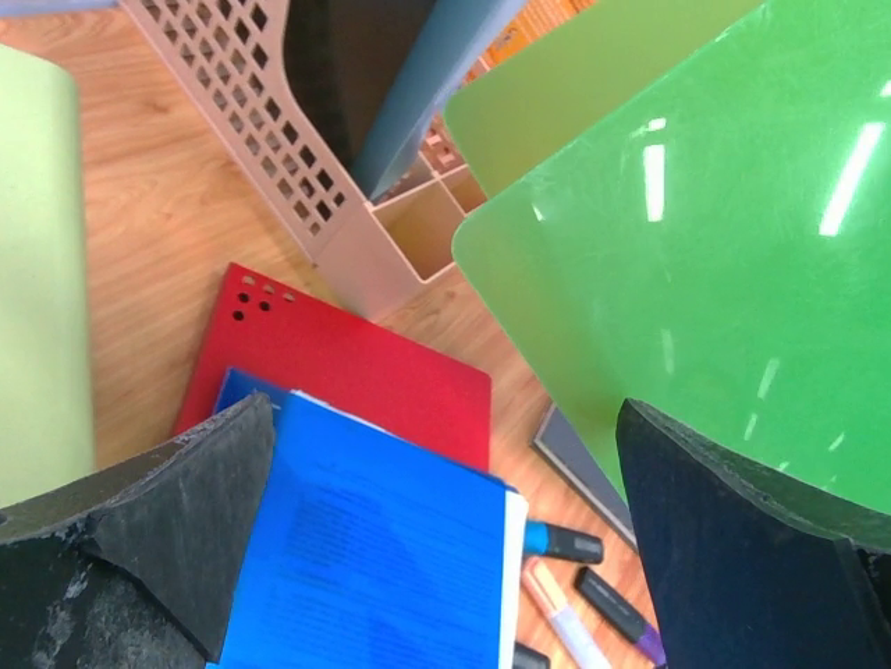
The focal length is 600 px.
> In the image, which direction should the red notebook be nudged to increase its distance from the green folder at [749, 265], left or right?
left
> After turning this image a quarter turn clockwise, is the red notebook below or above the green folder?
above
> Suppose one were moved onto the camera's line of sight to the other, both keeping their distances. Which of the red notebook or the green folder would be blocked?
the red notebook
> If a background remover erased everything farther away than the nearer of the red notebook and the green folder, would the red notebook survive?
no
